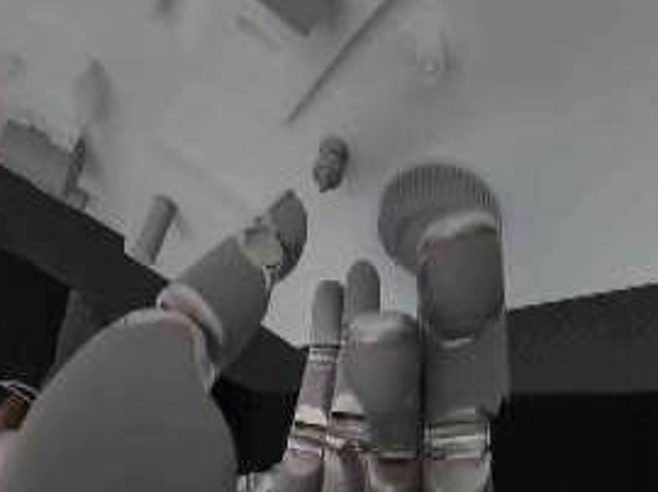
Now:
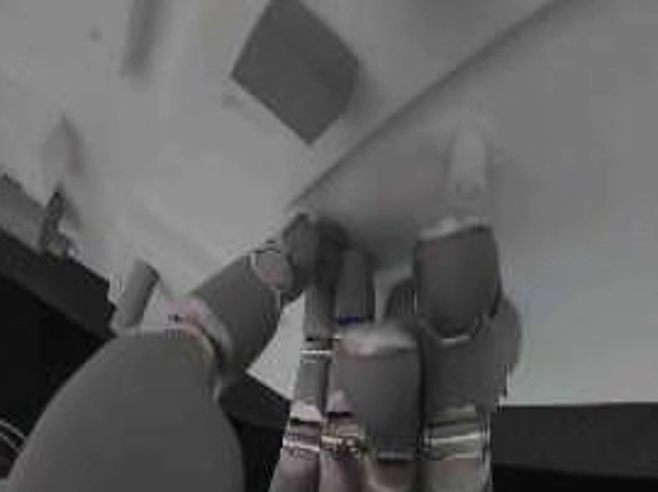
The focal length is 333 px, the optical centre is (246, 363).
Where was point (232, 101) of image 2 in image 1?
[246, 23]
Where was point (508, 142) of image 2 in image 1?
[459, 35]
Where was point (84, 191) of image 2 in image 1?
[108, 135]
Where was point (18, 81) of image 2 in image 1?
[55, 32]
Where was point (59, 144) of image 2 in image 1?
[90, 87]
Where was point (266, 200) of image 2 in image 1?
[273, 114]
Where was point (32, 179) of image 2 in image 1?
[62, 122]
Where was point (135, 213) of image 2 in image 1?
[156, 147]
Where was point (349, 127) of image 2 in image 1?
[335, 35]
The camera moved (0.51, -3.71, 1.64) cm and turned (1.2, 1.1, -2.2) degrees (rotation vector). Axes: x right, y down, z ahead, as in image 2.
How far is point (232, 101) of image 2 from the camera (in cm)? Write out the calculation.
Same point in image 1: (246, 23)
Lens distortion: too large to triangulate
Depth ≈ 8.6 cm
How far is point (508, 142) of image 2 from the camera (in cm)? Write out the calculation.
Same point in image 1: (459, 35)
Lens distortion: too large to triangulate
Depth ≈ 6.2 cm
